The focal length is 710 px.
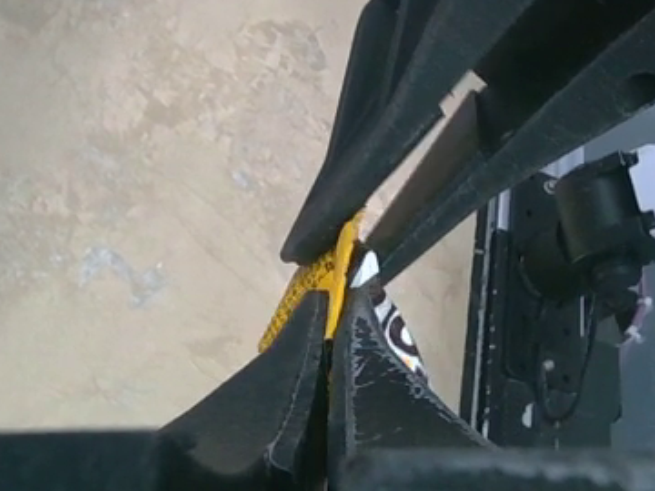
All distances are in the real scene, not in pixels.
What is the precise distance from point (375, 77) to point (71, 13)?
462mm

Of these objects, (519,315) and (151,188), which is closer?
(151,188)

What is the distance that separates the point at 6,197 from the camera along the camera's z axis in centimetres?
48.9

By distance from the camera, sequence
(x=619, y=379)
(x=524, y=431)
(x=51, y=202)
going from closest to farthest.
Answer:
(x=51, y=202), (x=524, y=431), (x=619, y=379)

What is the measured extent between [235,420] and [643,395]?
592 mm

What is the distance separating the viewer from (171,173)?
0.54 meters

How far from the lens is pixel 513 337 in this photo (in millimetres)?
570

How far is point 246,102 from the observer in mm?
584

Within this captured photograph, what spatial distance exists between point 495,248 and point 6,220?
14.86 inches

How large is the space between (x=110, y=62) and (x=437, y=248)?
0.30 metres

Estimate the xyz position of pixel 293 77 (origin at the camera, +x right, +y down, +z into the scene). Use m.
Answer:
(-0.029, -0.147, 0.611)

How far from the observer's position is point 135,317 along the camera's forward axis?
1.600ft

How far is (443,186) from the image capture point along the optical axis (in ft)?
0.52

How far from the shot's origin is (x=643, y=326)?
62.5 cm

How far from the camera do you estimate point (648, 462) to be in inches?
1.30

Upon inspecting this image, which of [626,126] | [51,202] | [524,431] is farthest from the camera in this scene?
[626,126]

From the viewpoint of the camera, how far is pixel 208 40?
1.953ft

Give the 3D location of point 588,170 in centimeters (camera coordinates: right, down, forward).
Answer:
(18.9, -5.5, 50.0)

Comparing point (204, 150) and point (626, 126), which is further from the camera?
point (626, 126)

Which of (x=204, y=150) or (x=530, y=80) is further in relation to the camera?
(x=204, y=150)

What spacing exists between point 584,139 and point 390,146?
4.1 centimetres

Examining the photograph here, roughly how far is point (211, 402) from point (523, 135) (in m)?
0.09

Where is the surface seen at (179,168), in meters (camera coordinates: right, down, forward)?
(-0.111, -0.059, 0.540)
